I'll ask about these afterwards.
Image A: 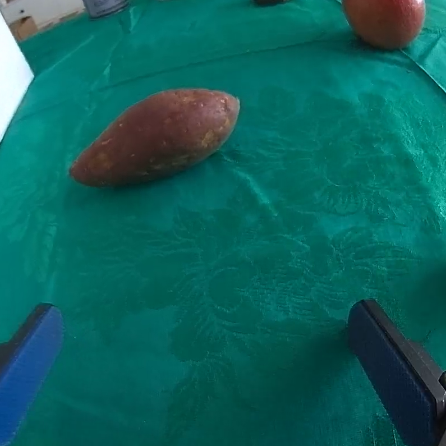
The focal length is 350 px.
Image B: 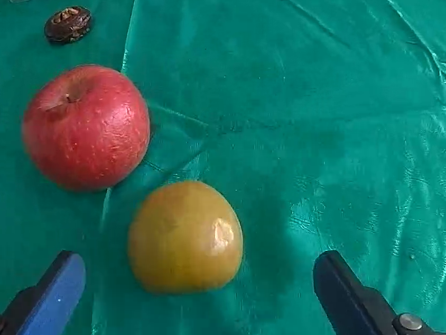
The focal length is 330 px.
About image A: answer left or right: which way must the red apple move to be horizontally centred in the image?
Left

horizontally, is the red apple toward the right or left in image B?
Left

